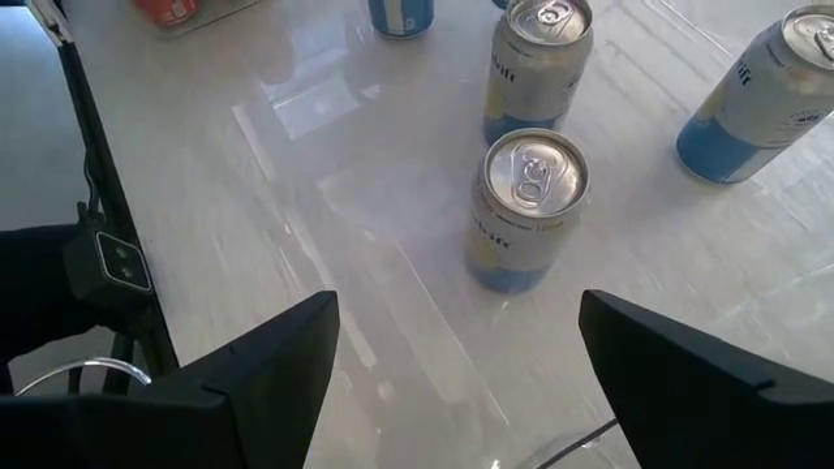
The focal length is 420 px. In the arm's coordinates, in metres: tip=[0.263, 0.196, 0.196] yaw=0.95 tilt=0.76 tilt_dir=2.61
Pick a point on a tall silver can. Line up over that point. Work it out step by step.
Tall silver can: pixel (542, 37)
Spot straight below the gripper: (464, 376)
Offset right in the image ≈ 0.055 m
Offset up in the image ≈ 0.191 m
Image right, in the arm's axes = (cos(yaw), sin(yaw)) = (cos(0.95), sin(0.95)) = (0.582, 0.813)
Image up, in the arm's axes = (-sin(yaw), cos(yaw)) = (-0.813, 0.582)
Move = offset right · image right + offset up · image up = 0.055 · (0.582, 0.813) + 0.191 · (-0.813, 0.582) = (-0.123, 0.156) m
Target = tip + move = (0.263, 0.196) + (-0.123, 0.156) = (0.140, 0.352) m
Length of the move = √((-0.123)² + 0.156²) = 0.199 m
Lined up to begin with (within 0.02 m)? 0.199 ≥ 0.02, so no
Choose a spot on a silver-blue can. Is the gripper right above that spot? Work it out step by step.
Silver-blue can: pixel (412, 20)
Spot straight below the gripper: (464, 376)
Offset right in the image ≈ -0.038 m
Offset up in the image ≈ 0.326 m
Image right, in the arm's axes = (cos(yaw), sin(yaw)) = (cos(0.95), sin(0.95)) = (0.582, 0.813)
Image up, in the arm's axes = (-sin(yaw), cos(yaw)) = (-0.813, 0.582)
Move = offset right · image right + offset up · image up = -0.038 · (0.582, 0.813) + 0.326 · (-0.813, 0.582) = (-0.287, 0.159) m
Target = tip + move = (0.263, 0.196) + (-0.287, 0.159) = (-0.024, 0.355) m
Length of the move = √((-0.287)² + 0.159²) = 0.328 m
Lined up (within 0.02 m)? 0.328 ≥ 0.02, so no
